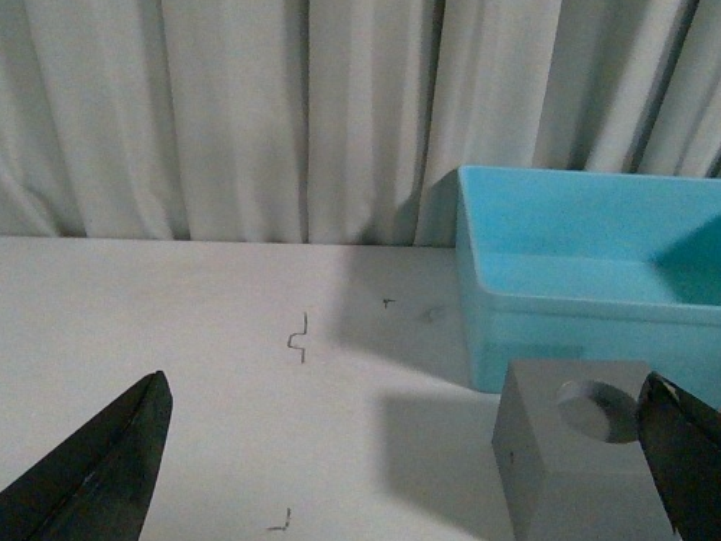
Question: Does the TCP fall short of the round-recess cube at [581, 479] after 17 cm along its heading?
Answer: No

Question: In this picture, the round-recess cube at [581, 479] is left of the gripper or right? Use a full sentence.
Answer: To reach the round-recess cube at [581, 479], the hand has to go right.

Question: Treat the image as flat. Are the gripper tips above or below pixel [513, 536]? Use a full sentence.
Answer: The gripper tips appear above pixel [513, 536] in the image.

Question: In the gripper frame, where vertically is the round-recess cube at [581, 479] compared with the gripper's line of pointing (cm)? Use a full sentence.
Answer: In the eye-in-hand camera, the up/down gap between the gripper's aim and the round-recess cube at [581, 479] is 18.4 cm down.

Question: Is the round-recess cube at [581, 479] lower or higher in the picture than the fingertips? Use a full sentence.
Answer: The round-recess cube at [581, 479] is lower in the picture.

